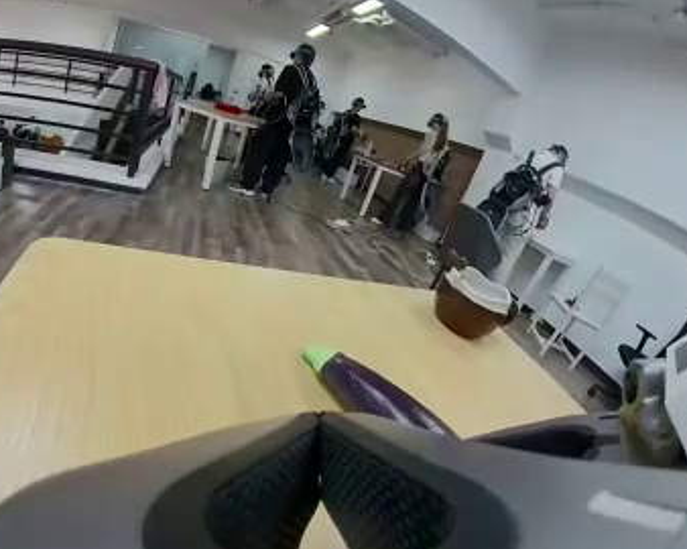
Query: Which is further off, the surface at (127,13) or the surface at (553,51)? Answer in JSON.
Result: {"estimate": "surface at (127,13)"}
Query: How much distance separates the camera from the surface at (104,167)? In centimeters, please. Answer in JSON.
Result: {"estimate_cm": 201}
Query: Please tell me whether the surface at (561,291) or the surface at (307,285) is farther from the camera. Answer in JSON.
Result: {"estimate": "surface at (561,291)"}
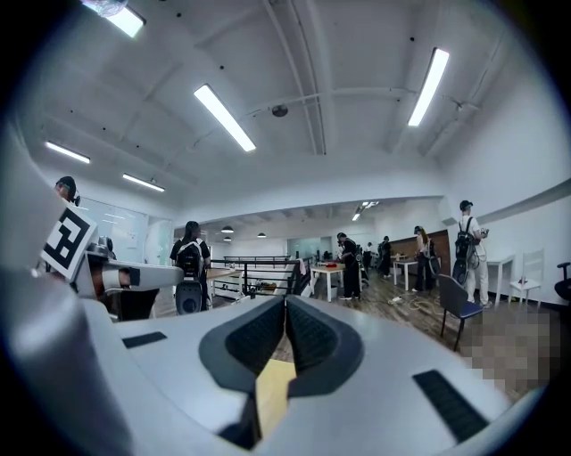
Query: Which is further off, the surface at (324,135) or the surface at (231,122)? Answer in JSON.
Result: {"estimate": "surface at (324,135)"}
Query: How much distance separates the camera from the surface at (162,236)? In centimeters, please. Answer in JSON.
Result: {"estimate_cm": 383}
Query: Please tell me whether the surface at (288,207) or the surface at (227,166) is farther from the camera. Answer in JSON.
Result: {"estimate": "surface at (227,166)"}
